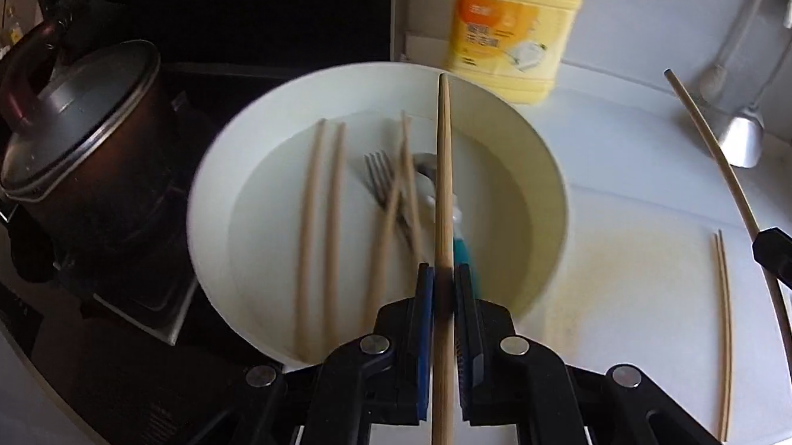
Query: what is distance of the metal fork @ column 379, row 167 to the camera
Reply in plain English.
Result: Estimated at 0.324 m.
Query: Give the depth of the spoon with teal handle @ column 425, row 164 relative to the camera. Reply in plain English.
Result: Somewhere near 0.322 m.
